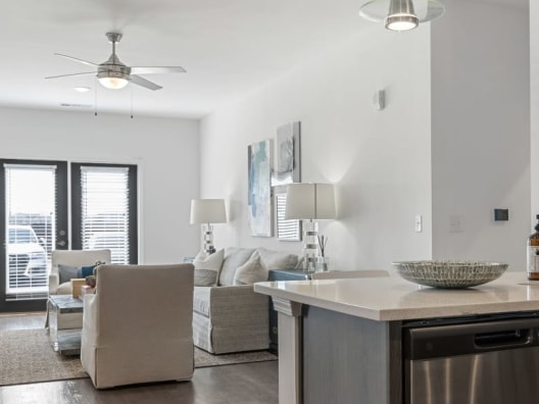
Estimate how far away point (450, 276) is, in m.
2.303
